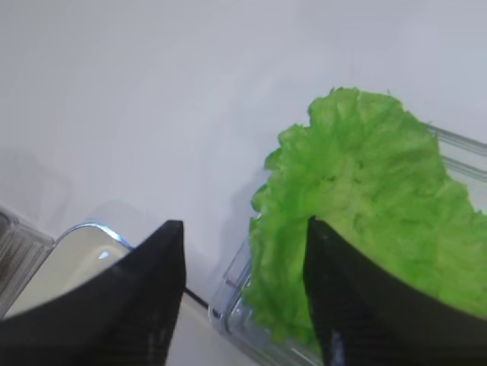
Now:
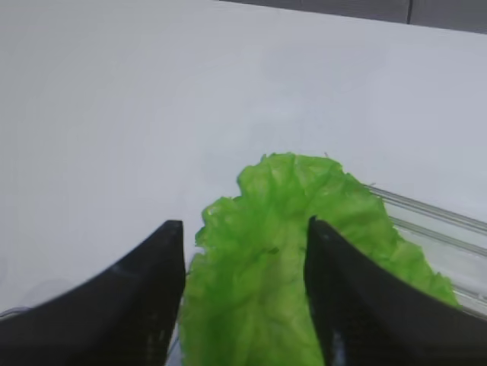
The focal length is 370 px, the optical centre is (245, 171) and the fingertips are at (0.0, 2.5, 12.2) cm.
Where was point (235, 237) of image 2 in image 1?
[303, 162]
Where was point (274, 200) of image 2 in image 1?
[337, 133]
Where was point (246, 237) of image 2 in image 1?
[312, 163]
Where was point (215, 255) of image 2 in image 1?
[287, 175]
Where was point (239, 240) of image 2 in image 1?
[306, 164]
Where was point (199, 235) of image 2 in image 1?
[275, 155]
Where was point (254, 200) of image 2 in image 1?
[321, 130]
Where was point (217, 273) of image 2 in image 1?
[287, 190]
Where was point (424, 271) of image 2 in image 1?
[465, 209]
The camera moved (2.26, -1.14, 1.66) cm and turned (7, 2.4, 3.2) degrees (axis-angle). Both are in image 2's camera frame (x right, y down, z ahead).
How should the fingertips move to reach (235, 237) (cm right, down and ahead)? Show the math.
In image 1: (303, 162)
Lens distortion: small
With the camera's turn undone = (303, 162) rotated by (-7, -2.4, -3.2) degrees = (288, 204)
Shift in x = 288 - 235 = 53 px
Pixels from centre = 288 - 245 = 43 px
Depth = (focal length * move right - pixels from centre * move ahead) / shift = (370 * 2.26 - 43 * 1.66) / 53 = (836.2 - 71.38) / 53 = 764.82 / 53 = 14.4 cm
Right of the camera = (x - centre x) * depth / focal length = (235 - 245) * 14.4 / 370 = -0.4 cm
Down from the camera = (y - centre y) * depth / focal length = (237 - 171) * 14.4 / 370 = 2.6 cm
Offset = (right, down, depth) - fingertips = (-0.4, 2.6, 14.4) - (0.0, 2.5, 12.2) = (-0.4, 0.1, 2.2) cm
Between the fingers? no
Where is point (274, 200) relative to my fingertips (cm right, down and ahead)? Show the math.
In image 1: (337, 133)
Lens distortion: small
With the camera's turn undone = (337, 133) rotated by (-7, -2.4, -3.2) degrees = (319, 174)
Shift in x = 319 - 274 = 45 px
Pixels from centre = 319 - 245 = 74 px
Depth = (focal length * move right - pixels from centre * move ahead) / shift = (370 * 2.26 - 74 * 1.66) / 45 = (836.2 - 122.84) / 45 = 713.36 / 45 = 15.9 cm
Right of the camera = (x - centre x) * depth / focal length = (274 - 245) * 15.9 / 370 = 1.2 cm
Down from the camera = (y - centre y) * depth / focal length = (200 - 171) * 15.9 / 370 = 1.2 cm
Offset = (right, down, depth) - fingertips = (1.2, 1.2, 15.9) - (0.0, 2.5, 12.2) = (1.2, -1.3, 3.7) cm
Between the fingers? no
